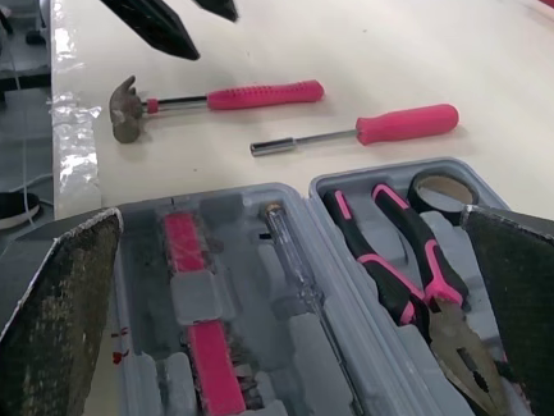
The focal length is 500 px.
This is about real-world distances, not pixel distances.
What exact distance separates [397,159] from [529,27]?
0.351 m

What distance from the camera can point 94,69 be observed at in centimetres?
44.5

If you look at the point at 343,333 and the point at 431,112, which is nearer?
the point at 343,333

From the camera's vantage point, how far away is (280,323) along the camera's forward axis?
9.95 inches

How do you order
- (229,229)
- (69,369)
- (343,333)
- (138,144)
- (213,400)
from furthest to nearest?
(138,144) → (229,229) → (343,333) → (213,400) → (69,369)

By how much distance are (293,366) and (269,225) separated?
0.091 m

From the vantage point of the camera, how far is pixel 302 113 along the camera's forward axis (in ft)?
1.349

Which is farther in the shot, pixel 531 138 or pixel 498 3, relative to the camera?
pixel 498 3

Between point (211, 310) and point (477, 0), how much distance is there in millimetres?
590

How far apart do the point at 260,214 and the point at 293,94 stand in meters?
0.147

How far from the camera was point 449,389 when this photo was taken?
23.0 cm

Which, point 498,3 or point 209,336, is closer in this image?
point 209,336

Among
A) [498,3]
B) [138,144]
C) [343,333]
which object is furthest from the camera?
[498,3]

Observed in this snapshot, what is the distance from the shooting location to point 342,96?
1.436 ft

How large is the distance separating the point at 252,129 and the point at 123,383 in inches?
8.86

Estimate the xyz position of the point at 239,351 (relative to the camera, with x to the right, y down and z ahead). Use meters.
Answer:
(-0.018, 0.067, 0.238)

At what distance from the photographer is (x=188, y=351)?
0.767 feet

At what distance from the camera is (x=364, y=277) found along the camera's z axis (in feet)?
0.880

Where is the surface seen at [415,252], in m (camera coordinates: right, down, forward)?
(0.077, 0.025, 0.287)

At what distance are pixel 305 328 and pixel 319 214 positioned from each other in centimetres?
7.8

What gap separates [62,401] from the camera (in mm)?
68

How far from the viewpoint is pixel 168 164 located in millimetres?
352

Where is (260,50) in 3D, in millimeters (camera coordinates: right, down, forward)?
(-17, -155, 488)
